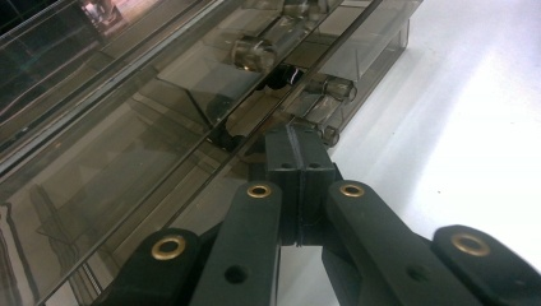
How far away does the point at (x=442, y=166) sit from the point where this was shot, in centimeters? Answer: Approximately 13.8 cm
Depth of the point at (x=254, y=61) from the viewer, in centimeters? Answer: Approximately 8.8 cm
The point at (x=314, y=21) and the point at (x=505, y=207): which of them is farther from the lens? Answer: The point at (x=505, y=207)
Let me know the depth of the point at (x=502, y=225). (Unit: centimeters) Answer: Approximately 11.5 cm
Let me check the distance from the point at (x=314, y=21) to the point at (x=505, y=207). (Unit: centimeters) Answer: Approximately 11.3 cm
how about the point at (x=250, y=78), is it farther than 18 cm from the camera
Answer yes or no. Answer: No
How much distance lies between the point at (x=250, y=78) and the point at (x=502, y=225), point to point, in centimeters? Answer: Approximately 11.9 cm
